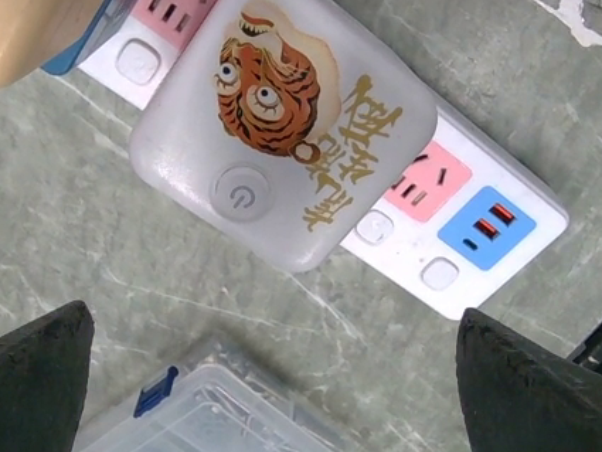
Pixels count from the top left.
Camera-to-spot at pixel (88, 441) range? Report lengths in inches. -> About 14.7 inches
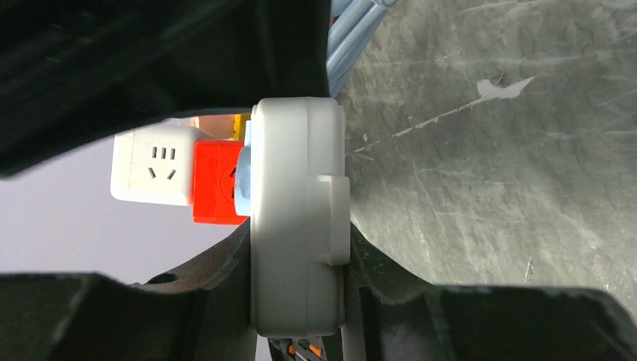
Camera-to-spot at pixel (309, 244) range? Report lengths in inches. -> About 4.2 inches
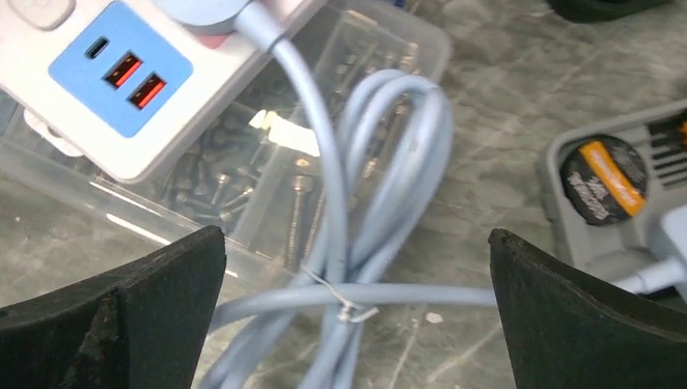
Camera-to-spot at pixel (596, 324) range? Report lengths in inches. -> About 2.9 inches
